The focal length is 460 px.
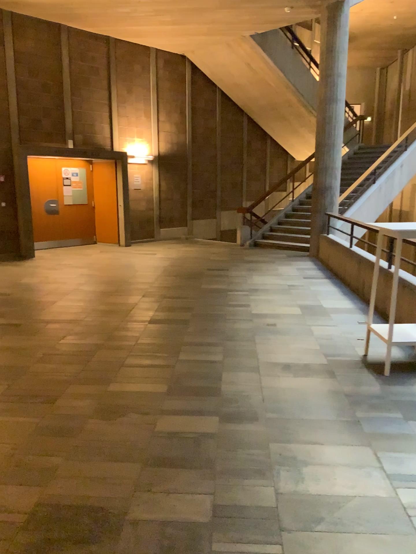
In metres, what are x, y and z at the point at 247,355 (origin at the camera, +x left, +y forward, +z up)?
(-0.36, 4.11, -0.75)

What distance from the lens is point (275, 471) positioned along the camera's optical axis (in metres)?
2.45

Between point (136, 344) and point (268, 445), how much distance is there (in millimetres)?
1995

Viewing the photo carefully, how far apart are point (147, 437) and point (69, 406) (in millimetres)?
698

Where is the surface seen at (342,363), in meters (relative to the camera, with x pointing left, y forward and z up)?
(-1.15, 3.91, -0.79)

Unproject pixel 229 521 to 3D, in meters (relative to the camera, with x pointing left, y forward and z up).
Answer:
(-0.10, 2.10, -1.14)

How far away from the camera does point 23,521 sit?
2.09 metres

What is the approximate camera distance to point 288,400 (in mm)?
3258

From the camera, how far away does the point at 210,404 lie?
10.5ft

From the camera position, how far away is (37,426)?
2.91m

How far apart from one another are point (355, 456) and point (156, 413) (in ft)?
4.17

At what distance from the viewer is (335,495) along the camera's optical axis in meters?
2.27

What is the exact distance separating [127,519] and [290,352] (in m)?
2.37

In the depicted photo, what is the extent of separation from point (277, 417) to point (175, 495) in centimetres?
99

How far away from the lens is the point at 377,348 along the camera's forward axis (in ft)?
13.6

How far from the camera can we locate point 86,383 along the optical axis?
3.54m

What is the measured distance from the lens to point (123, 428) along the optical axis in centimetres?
288
